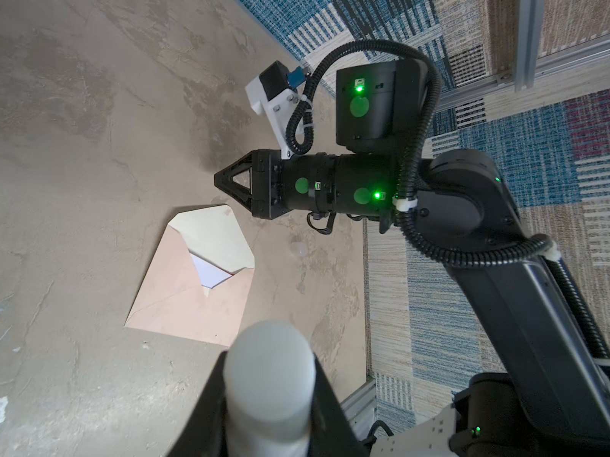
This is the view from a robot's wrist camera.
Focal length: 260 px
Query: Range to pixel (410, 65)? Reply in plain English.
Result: Pixel (410, 65) appears at a camera distance of 20 centimeters.
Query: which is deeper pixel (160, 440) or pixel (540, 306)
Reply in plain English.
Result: Given pixel (160, 440) and pixel (540, 306), the farther one from the lens is pixel (160, 440).
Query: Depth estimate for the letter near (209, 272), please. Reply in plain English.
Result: The letter near (209, 272) lies at roughly 34 centimeters from the camera.
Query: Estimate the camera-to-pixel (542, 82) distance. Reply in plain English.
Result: The distance between the lens and pixel (542, 82) is 67 centimeters.
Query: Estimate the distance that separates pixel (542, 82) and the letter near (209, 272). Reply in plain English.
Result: Between pixel (542, 82) and the letter near (209, 272), the distance is 83 centimeters.
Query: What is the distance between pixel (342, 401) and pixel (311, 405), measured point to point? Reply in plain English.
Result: The 3D distance between pixel (342, 401) and pixel (311, 405) comes to 64 centimeters.
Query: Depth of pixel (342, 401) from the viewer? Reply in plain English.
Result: Pixel (342, 401) appears at a camera distance of 62 centimeters.
